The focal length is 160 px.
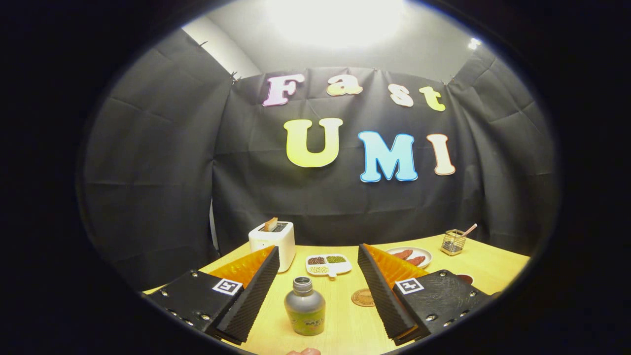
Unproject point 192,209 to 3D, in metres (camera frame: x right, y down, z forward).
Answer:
(-0.649, 0.147, 0.615)

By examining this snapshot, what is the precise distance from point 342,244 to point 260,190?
0.50 m

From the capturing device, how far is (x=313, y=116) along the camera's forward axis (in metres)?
0.81

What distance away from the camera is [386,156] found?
0.76 metres

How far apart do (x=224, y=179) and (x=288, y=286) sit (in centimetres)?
70.5

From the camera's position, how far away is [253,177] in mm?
771

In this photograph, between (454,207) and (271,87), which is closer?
(454,207)

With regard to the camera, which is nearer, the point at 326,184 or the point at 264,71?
the point at 326,184

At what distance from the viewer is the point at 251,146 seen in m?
0.79

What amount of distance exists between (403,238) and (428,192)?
0.31 metres

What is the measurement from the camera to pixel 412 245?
1.864 feet

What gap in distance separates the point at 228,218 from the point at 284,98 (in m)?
0.86

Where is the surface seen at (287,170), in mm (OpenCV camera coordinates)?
(-159, -73, 766)

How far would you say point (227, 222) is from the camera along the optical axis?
0.75 m

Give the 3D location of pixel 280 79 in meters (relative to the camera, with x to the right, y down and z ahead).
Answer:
(-0.278, -0.840, 0.875)

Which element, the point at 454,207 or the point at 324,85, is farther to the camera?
the point at 324,85

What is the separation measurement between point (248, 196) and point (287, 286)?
55.6 cm

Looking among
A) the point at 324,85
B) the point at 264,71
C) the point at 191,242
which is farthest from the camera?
the point at 264,71

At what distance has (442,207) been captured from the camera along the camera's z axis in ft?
2.36

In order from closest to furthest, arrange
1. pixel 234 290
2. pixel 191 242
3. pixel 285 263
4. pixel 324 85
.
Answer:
pixel 234 290 → pixel 285 263 → pixel 191 242 → pixel 324 85

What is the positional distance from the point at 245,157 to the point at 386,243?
0.86 metres

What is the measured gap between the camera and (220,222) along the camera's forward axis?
753 millimetres

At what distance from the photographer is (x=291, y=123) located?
2.626 feet
